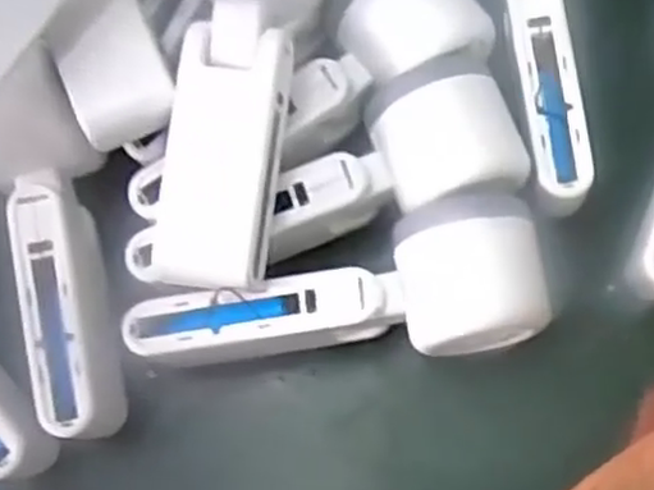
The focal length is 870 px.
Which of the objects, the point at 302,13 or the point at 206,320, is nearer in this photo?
the point at 206,320

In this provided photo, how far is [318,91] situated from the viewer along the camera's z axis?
14.30 inches

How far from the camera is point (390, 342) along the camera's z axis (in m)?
0.367

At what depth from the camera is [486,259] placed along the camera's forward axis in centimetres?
33.7

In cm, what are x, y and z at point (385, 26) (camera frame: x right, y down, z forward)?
(2.5, -9.0, 36.2)

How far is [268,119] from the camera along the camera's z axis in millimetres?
336

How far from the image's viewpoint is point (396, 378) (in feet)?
1.189

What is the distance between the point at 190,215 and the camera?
0.337m

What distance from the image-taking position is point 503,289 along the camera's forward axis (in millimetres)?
337

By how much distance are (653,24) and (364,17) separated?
0.138 metres

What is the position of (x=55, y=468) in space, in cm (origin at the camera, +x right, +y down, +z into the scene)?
(-10.6, 9.0, 35.8)

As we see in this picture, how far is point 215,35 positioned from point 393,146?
0.080m

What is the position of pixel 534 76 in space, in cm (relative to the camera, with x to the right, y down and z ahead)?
(8.7, -7.0, 35.6)

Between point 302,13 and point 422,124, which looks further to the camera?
point 302,13

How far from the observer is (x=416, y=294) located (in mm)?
342

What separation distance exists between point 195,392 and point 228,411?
16 millimetres

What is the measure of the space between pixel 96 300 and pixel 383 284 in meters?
0.122

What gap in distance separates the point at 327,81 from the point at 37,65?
11.1cm

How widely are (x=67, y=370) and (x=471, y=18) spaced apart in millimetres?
218

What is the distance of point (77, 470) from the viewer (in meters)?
0.361
